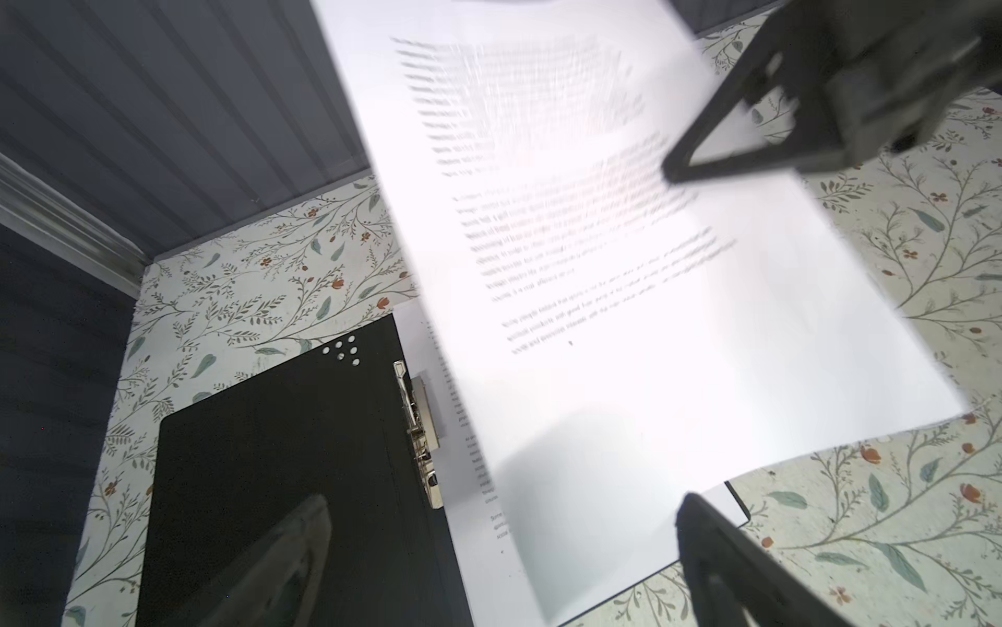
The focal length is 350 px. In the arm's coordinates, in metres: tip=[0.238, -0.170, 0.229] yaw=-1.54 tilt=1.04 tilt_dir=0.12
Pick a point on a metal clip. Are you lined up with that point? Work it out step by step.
Metal clip: pixel (422, 434)
Where the gripper would land, going straight down: (543, 541)
Error right in the image ≈ -0.105 m
Error up in the image ≈ 0.081 m
Image right, in the arm's axes = (cos(yaw), sin(yaw)) = (cos(-1.54), sin(-1.54)) = (0.031, -1.000)
Image up, in the arm's axes = (-sin(yaw), cos(yaw)) = (1.000, 0.031)
Move = error right * image right + error up * image up = -0.105 * (0.031, -1.000) + 0.081 * (1.000, 0.031) = (0.078, 0.108) m
New position = tip + move = (0.238, -0.170) + (0.078, 0.108) = (0.316, -0.062) m
Length of the move = sqrt(0.078^2 + 0.108^2) = 0.133 m
Lined up (within 0.02 m)? 0.133 >= 0.02, so no
